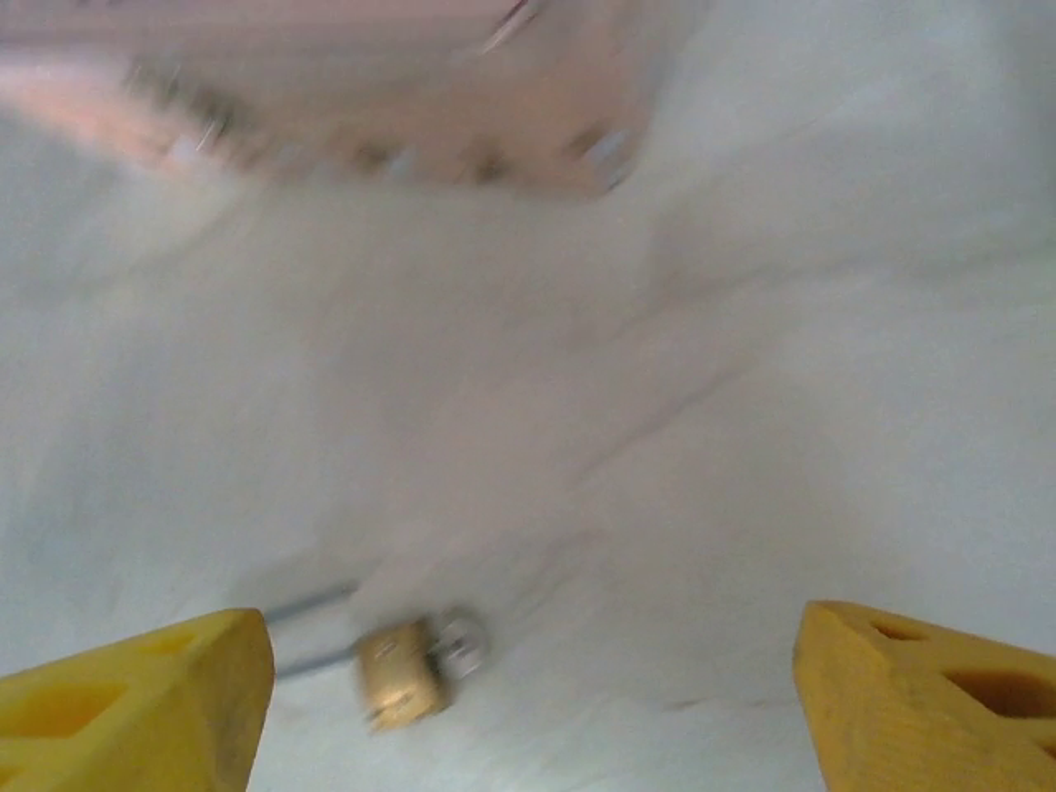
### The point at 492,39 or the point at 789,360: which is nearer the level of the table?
The one that's lower is the point at 789,360.

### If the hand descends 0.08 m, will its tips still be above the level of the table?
Yes

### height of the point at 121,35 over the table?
Measured up from the table, the point at 121,35 is at 0.086 m.

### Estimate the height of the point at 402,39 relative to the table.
Relative to the table, the height of the point at 402,39 is 0.085 m.

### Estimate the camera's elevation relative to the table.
The lens's height over the table is 0.201 m.

